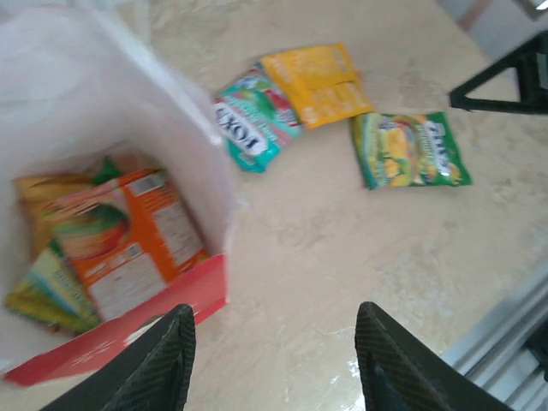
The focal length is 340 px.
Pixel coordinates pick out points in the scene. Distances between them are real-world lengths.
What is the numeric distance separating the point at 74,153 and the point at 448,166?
49.5cm

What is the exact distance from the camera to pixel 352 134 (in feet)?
1.714

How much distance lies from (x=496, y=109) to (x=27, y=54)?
0.366m

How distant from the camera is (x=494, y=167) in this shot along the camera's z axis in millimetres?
547

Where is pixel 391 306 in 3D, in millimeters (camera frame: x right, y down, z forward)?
(160, 135, 437)

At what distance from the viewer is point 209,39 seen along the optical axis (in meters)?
0.545

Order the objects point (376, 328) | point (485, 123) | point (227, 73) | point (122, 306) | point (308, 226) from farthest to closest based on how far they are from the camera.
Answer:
1. point (485, 123)
2. point (227, 73)
3. point (308, 226)
4. point (122, 306)
5. point (376, 328)

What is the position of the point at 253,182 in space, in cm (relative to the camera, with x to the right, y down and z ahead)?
(-2.4, -2.9, 46.7)

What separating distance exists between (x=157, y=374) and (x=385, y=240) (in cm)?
43.8

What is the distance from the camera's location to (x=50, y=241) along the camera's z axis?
12.16 inches

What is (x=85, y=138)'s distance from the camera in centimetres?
31.1

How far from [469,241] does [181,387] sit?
51.1 centimetres

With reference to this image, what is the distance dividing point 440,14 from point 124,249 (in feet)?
2.395

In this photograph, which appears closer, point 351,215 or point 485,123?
point 351,215

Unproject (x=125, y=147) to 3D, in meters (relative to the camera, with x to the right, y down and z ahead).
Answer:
(-0.158, -0.061, 0.363)

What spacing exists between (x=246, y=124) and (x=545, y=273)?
1.623ft

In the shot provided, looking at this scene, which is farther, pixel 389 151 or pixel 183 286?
pixel 389 151

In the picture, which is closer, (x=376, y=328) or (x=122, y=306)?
(x=376, y=328)

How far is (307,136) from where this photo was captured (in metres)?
0.509

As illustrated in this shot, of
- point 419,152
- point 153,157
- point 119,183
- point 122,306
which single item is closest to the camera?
point 122,306

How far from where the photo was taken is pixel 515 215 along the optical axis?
1.704ft

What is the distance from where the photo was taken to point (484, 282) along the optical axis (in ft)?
1.545

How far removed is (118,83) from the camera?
264 mm
